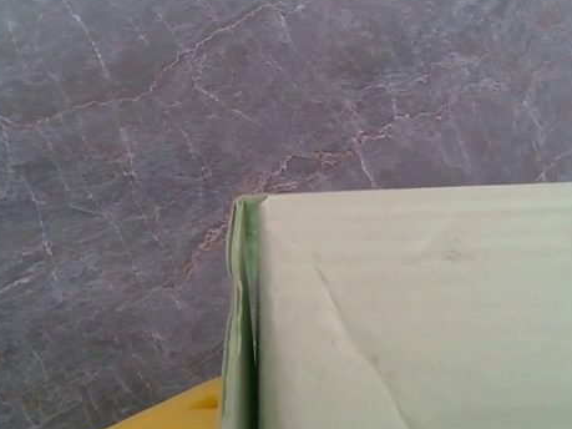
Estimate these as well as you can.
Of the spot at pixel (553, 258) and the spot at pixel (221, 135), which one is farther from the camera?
It's the spot at pixel (221, 135).
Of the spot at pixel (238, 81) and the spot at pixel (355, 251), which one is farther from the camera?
It's the spot at pixel (238, 81).
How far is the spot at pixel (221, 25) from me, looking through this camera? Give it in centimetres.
17.8 centimeters.
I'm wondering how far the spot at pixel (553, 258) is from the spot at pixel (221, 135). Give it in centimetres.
The distance is about 12.2 centimeters.
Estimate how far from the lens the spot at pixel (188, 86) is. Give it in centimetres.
Depth: 16.4 centimeters.
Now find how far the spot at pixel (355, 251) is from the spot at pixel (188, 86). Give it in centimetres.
Roughly 11.9 centimeters in a straight line.
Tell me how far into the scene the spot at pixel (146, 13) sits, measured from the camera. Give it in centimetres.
I'd say 16.1 centimeters.
